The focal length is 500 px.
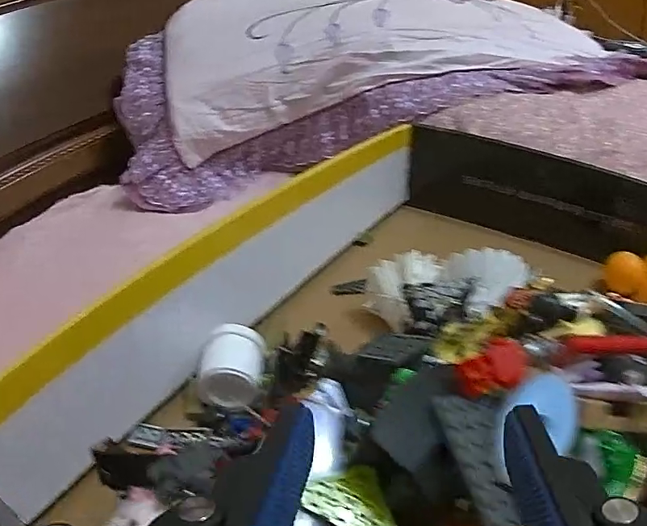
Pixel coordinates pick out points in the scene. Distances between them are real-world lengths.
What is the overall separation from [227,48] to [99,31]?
0.235 meters

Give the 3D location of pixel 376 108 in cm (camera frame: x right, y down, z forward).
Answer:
(5.6, -17.5, 54.0)

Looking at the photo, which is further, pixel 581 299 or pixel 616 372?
pixel 581 299

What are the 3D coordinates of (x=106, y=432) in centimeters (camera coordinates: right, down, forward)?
(-13.6, 10.0, 27.1)

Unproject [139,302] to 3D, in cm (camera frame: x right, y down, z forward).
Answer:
(-11.0, 2.2, 28.1)

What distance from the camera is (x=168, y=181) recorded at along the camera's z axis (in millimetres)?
543

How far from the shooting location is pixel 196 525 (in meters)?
0.074

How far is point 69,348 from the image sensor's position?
243 millimetres

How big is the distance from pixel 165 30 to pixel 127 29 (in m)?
0.070

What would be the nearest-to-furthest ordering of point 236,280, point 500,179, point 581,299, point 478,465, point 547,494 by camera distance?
point 547,494 → point 478,465 → point 581,299 → point 236,280 → point 500,179

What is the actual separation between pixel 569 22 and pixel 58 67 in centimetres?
174.2

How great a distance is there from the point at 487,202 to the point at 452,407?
0.355 metres

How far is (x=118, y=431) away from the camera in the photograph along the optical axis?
0.914 feet

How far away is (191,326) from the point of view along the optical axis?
0.319m

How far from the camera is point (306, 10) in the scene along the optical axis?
591 millimetres

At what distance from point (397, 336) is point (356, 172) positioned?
0.674 feet

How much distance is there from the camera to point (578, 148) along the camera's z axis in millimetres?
448

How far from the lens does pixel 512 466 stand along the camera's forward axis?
9.8cm

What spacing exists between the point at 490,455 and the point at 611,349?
3.49 inches

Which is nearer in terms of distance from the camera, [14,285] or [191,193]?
[14,285]

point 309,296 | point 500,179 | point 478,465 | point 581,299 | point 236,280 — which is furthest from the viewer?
point 500,179

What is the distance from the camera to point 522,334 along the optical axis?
212 millimetres
